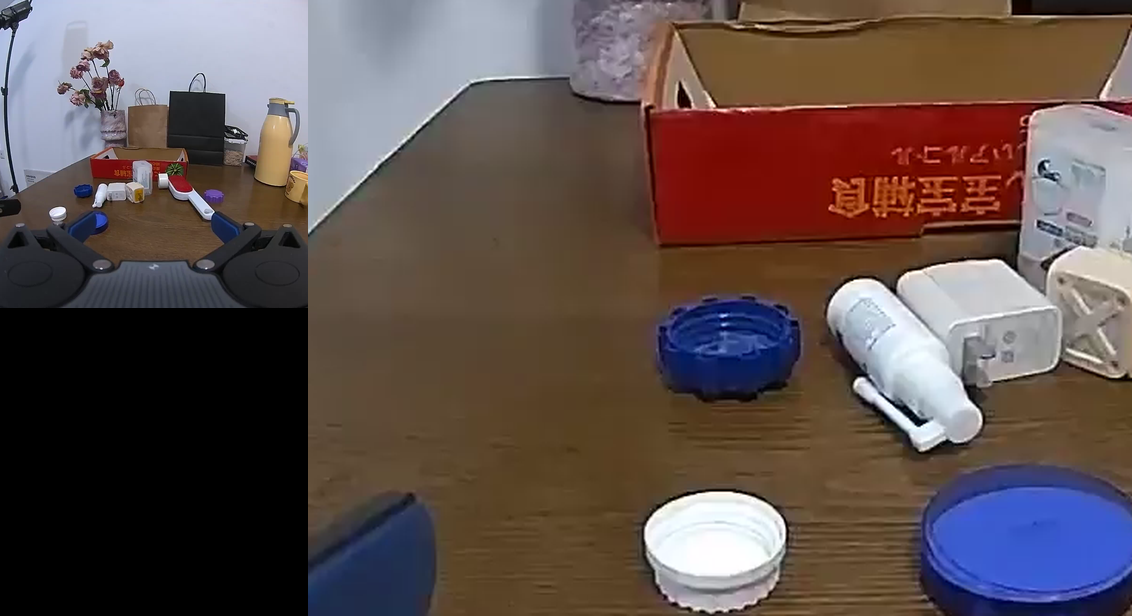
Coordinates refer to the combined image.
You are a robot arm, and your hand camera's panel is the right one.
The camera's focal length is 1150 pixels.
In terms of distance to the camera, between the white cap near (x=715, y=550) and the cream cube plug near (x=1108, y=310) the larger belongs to the cream cube plug.
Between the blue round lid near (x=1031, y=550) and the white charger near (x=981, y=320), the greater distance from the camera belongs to the white charger.
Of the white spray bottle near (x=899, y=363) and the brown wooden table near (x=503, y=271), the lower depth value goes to the white spray bottle.
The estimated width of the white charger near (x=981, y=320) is 59mm.
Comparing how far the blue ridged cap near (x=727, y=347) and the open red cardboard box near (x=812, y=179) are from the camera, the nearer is the blue ridged cap.
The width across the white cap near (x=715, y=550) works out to 41mm.
